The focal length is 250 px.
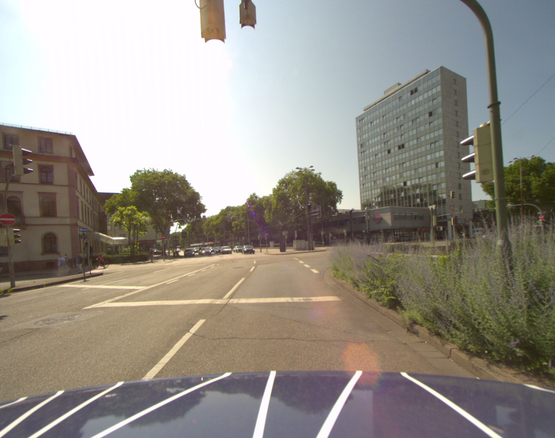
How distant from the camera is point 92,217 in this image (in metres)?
43.2

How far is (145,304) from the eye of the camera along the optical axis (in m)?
7.22

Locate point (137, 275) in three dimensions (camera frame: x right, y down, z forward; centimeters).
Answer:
(-935, 383, 1657)

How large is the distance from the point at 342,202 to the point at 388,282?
71.7 meters

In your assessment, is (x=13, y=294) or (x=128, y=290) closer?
(x=128, y=290)

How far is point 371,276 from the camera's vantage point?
18.2 feet

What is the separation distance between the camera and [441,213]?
2629 inches

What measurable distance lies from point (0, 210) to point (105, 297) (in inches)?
1207

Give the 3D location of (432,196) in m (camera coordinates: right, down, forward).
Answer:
(41.40, -5.77, 69.32)

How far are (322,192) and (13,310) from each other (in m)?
74.8

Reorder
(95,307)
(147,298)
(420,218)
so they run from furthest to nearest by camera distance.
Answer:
(420,218) → (147,298) → (95,307)

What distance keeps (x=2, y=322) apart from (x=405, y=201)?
82.8 metres

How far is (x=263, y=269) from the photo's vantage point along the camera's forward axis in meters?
15.6

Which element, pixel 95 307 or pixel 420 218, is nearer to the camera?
pixel 95 307

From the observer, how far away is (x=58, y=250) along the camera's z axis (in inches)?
1138

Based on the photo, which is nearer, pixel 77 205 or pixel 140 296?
pixel 140 296

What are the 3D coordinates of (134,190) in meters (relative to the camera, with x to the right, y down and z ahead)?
(-31.73, -6.01, 56.67)

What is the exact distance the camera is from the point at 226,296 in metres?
8.02

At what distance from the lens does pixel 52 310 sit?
732 cm

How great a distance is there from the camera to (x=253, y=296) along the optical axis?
7.90 meters

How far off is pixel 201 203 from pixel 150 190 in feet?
37.3

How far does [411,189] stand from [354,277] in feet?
251

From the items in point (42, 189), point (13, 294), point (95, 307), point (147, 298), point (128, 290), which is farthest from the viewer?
point (42, 189)
